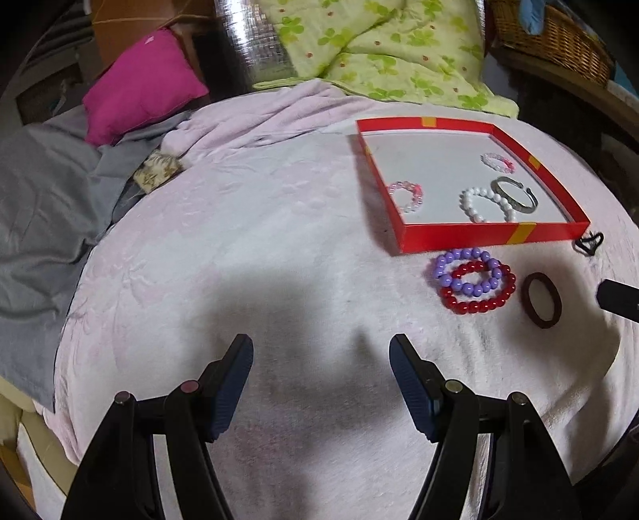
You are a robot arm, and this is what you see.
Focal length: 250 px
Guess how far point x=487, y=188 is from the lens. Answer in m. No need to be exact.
Around 0.23 m

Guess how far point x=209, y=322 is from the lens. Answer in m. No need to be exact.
Around 0.19 m

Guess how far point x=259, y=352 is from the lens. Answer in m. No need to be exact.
Around 0.17 m

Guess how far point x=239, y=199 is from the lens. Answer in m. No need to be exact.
Around 0.29 m

